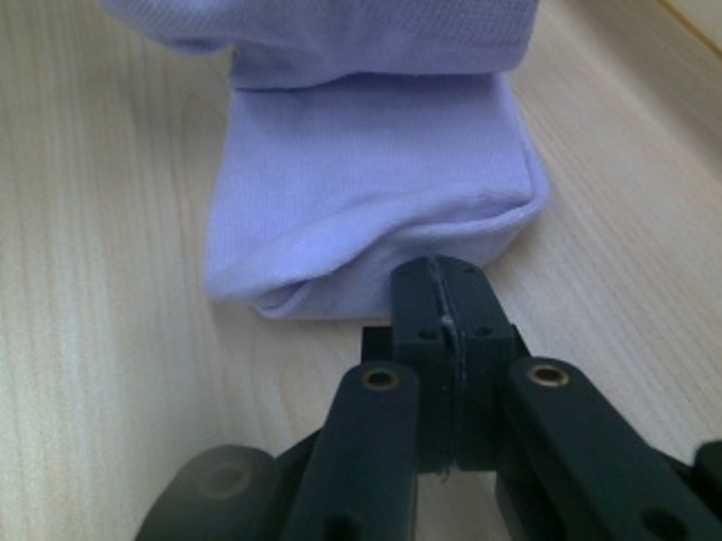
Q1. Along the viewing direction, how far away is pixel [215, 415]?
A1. I'd estimate 4.4 in.

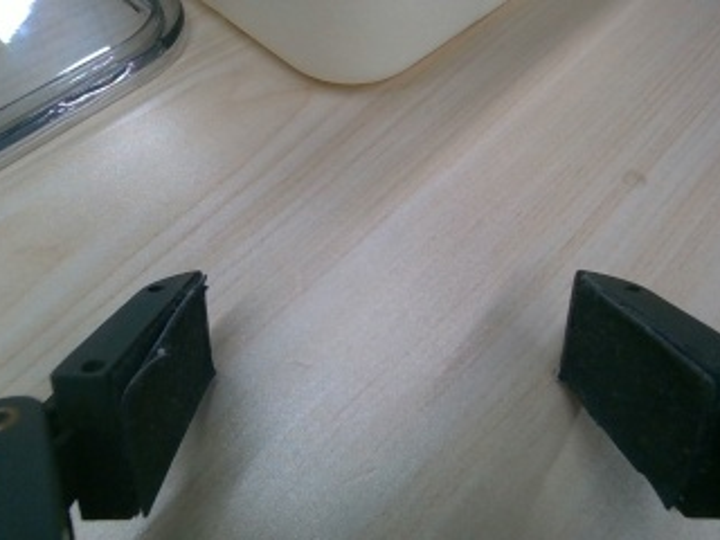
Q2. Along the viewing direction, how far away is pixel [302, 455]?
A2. I'd estimate 3.8 in.

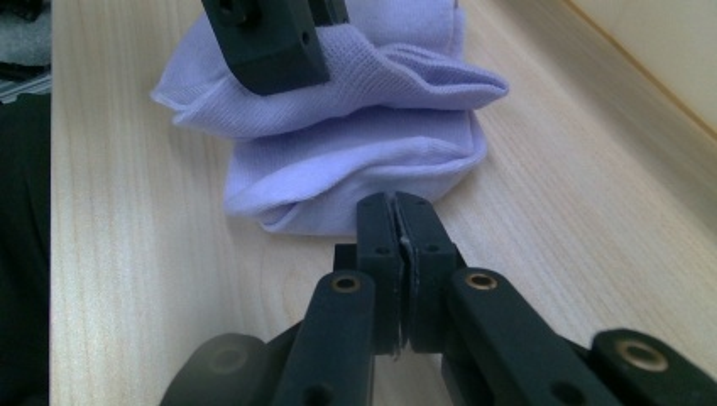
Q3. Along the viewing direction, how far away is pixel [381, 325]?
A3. I'd estimate 2.8 in.

